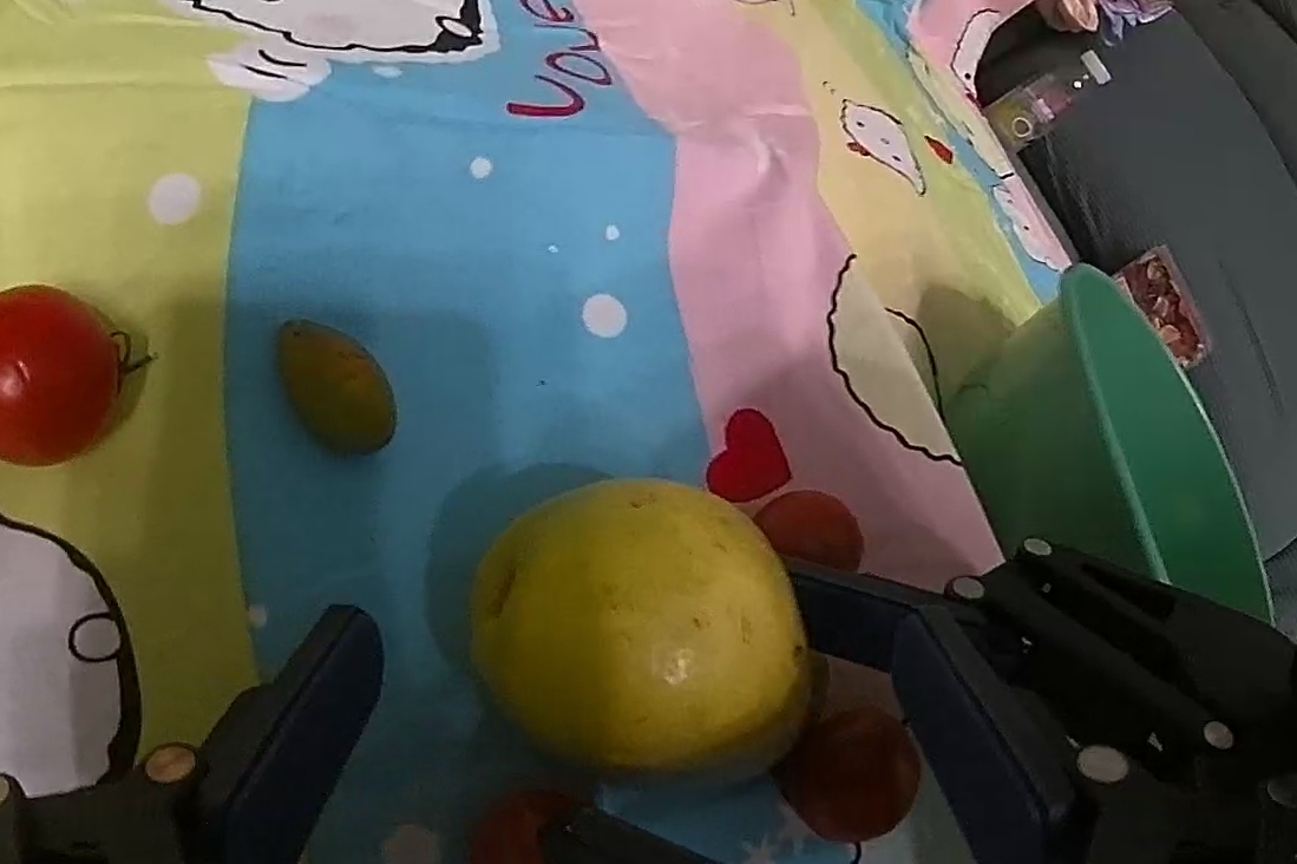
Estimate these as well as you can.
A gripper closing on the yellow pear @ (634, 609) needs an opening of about 2.2 in.
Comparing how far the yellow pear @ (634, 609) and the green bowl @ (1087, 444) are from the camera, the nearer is the yellow pear.
